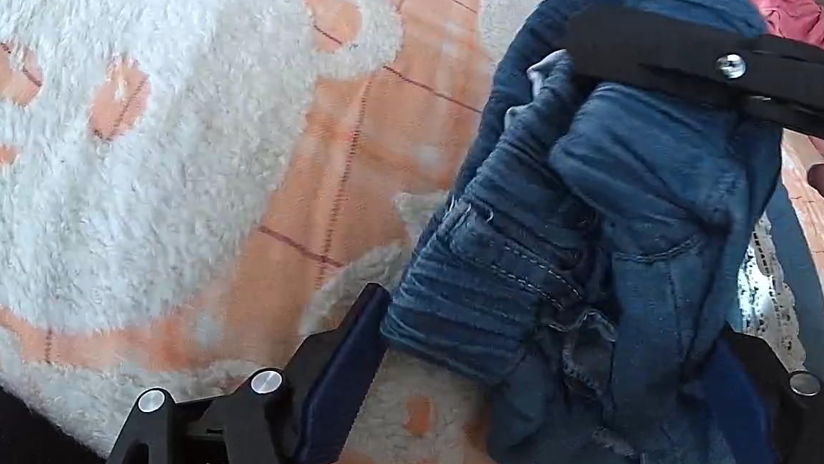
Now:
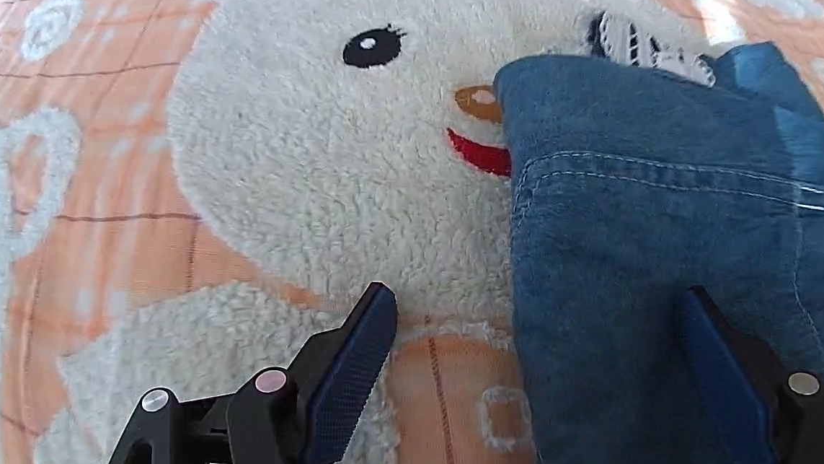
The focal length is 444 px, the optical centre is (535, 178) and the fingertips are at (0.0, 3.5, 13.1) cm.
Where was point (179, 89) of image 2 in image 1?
[487, 36]
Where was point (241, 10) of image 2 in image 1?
out of view
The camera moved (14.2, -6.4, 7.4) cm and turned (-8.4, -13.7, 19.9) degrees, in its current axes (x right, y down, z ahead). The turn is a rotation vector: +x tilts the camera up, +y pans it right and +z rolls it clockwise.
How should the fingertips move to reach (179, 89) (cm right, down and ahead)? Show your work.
In image 1: (487, 36)
Lens distortion: too large to triangulate
Estimated depth: about 13.7 cm
Right of the camera: about -14.7 cm
Down from the camera: about -3.7 cm
Offset = (right, down, depth) - fingertips = (-14.7, -3.7, 13.7) - (0.0, 3.5, 13.1) = (-14.7, -7.2, 0.6) cm
Between the fingers? no
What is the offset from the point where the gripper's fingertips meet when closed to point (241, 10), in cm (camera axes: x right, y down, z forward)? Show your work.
In image 1: out of view, so can't triangulate
Estimated depth: about 17.2 cm
Right of the camera: about -14.5 cm
Down from the camera: about -8.3 cm
Offset = (right, down, depth) - fingertips = (-14.5, -8.3, 17.2) - (0.0, 3.5, 13.1) = (-14.5, -11.8, 4.1) cm
Between the fingers? no
